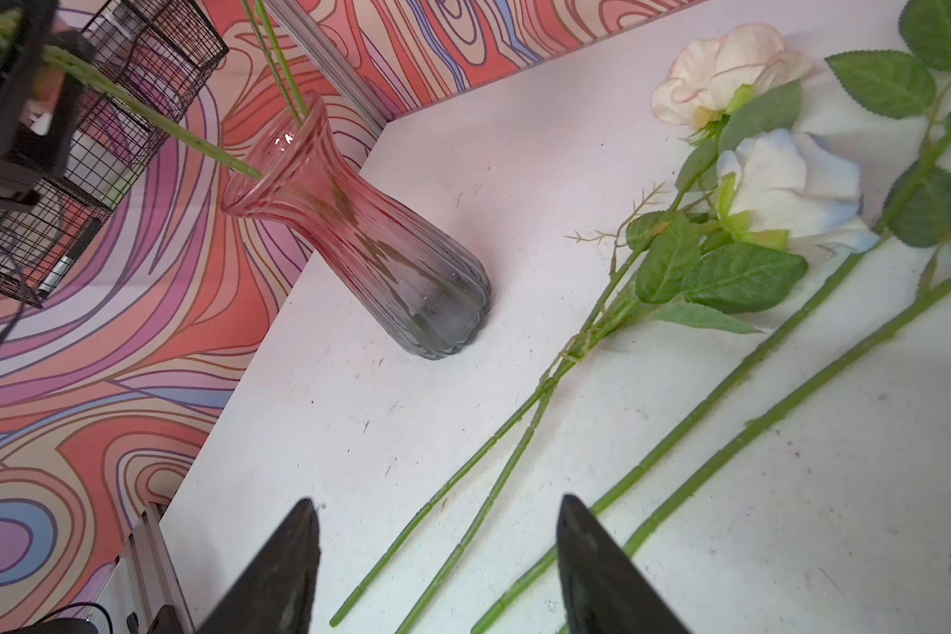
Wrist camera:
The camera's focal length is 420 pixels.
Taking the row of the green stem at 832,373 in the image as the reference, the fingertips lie below it.
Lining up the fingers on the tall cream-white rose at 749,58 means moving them 220 millimetres right and 87 millimetres up.
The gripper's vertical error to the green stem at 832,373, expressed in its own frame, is 42 millimetres down.
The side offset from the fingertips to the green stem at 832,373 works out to 200 millimetres right.
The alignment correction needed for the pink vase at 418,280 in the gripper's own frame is 5 millimetres left and 58 millimetres down.
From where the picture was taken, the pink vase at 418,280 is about 323 millimetres away.
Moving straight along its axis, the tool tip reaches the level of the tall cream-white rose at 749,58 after 249 millimetres.
